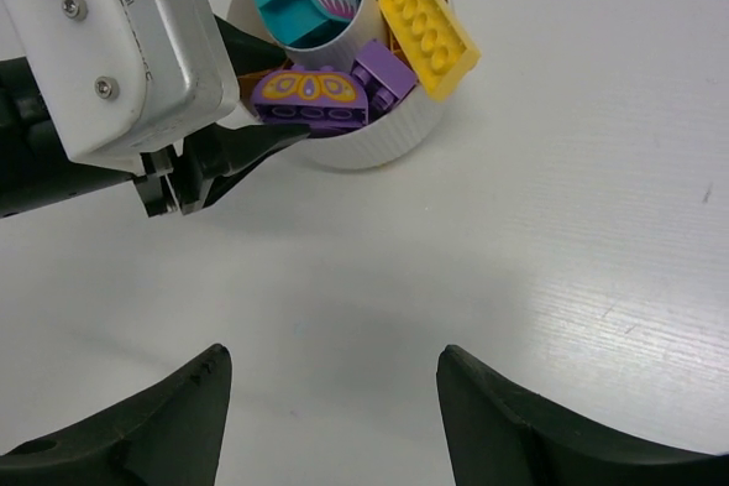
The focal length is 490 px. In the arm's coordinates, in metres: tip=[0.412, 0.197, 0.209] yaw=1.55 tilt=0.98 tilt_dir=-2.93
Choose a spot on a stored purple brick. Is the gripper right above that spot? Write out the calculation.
Stored purple brick: pixel (384, 74)
Going straight down, the gripper lands at: (435, 340)
Gap right in the picture ≈ -0.004 m
Gap up in the picture ≈ 0.139 m
Picture right, in the arm's axes = (cos(yaw), sin(yaw)) = (cos(1.55), sin(1.55)) = (0.021, 1.000)
Picture up, in the arm's axes = (-sin(yaw), cos(yaw)) = (-1.000, 0.021)
Move = gap right * picture right + gap up * picture up = -0.004 * (0.021, 1.000) + 0.139 * (-1.000, 0.021) = (-0.139, -0.001) m
Goal = tip + move = (0.412, 0.197) + (-0.139, -0.001) = (0.273, 0.196) m
Length of the move = sqrt((-0.139)^2 + (-0.001)^2) = 0.139 m
Lined up (within 0.02 m)? 0.139 >= 0.02, so no
